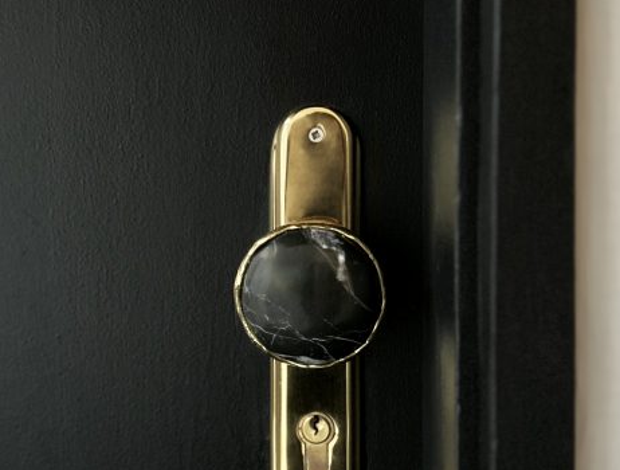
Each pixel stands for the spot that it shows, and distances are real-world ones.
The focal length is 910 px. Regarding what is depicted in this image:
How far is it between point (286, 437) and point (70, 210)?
18 cm

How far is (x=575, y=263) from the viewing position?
0.41m

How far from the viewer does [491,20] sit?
40 cm

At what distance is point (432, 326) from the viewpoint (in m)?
0.50

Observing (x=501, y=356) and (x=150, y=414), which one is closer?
(x=501, y=356)

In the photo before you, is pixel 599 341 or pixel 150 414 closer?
pixel 599 341

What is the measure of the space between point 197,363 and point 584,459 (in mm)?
218

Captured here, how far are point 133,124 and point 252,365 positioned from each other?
0.50 ft

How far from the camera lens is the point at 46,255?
52cm

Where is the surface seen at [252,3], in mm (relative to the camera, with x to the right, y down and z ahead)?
(-32, -129, 519)

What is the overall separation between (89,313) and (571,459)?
10.8 inches

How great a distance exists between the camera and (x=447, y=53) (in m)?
0.45

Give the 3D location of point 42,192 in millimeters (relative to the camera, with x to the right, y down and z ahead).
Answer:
(-150, -24, 515)

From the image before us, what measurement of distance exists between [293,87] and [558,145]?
18 cm

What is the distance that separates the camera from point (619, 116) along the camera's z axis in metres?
0.42

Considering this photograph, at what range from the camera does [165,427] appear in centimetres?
52

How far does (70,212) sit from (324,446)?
20 centimetres

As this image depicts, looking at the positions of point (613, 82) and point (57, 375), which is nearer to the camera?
point (613, 82)

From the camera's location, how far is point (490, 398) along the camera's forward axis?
40 centimetres

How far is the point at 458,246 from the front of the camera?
42 centimetres

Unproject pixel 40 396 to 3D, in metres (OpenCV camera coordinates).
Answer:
(-0.15, 0.09, 0.52)
